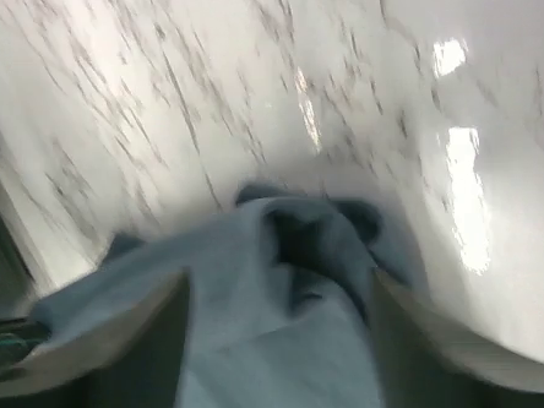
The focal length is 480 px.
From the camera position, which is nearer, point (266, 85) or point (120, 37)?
point (266, 85)

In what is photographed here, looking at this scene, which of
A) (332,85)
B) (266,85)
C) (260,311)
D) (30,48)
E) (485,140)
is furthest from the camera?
(30,48)

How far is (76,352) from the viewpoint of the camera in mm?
87

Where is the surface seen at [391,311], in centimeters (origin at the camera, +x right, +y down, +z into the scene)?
(2.8, 2.5, 11.2)

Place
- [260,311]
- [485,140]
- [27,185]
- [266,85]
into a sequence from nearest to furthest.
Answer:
1. [485,140]
2. [266,85]
3. [260,311]
4. [27,185]

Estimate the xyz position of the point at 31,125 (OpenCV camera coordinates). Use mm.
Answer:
(-179, -58, 362)

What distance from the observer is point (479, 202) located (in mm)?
169

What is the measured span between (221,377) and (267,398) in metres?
0.04

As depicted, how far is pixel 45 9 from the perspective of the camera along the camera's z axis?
280 mm

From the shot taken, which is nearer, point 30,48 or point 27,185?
point 30,48

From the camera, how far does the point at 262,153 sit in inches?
8.85

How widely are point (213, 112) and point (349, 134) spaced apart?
7.5cm

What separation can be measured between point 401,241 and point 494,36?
8.7 centimetres

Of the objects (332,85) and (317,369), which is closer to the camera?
(332,85)

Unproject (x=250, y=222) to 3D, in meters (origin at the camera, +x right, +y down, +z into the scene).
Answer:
(-0.011, 0.009, 0.243)

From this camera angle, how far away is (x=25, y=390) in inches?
2.45

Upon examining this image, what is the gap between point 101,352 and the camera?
86 mm

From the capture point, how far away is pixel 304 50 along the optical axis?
0.608ft

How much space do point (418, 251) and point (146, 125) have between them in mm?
164

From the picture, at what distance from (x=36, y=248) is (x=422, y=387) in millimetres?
474

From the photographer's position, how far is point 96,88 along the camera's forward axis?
285 millimetres

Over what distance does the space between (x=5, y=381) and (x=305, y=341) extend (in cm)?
19.0

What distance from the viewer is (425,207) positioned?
0.18 m
